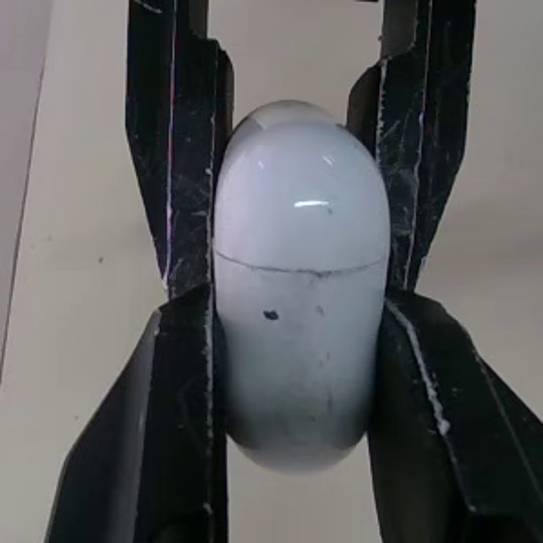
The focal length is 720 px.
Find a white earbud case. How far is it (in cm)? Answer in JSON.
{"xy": [300, 306], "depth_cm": 7.6}
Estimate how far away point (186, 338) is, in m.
0.08
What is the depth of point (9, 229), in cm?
29.0
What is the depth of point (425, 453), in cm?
6.7
